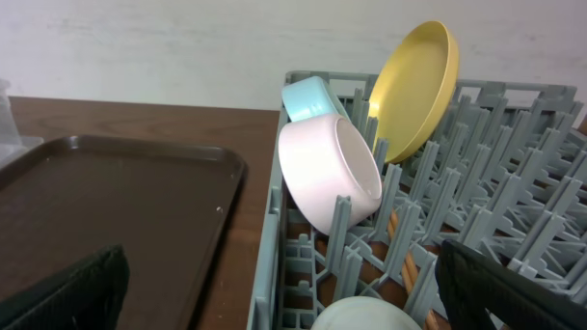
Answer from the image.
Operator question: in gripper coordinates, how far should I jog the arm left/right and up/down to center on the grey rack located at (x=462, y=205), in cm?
The alignment correction needed for the grey rack located at (x=462, y=205) in gripper coordinates is 21.4 cm to the right and 13.1 cm down.
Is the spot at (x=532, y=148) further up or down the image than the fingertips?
In the image, the spot at (x=532, y=148) appears further up.
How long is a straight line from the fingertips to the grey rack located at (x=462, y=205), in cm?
Around 34.2 cm to the grey rack located at (x=462, y=205).
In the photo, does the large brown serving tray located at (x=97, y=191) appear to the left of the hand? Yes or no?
Yes.
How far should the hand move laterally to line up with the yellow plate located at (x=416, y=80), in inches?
7.1 in to the right, approximately.
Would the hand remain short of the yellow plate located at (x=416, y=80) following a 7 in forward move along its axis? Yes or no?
Yes.
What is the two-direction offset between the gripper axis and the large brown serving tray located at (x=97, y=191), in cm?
The sideways and vertical offset from the gripper's axis to the large brown serving tray located at (x=97, y=191) is 22.0 cm to the left and 12.8 cm down.
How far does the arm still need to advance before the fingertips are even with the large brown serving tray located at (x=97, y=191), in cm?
25.5 cm ahead.
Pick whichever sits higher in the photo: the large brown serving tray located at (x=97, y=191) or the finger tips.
In the photo, the large brown serving tray located at (x=97, y=191) appears higher than the finger tips.
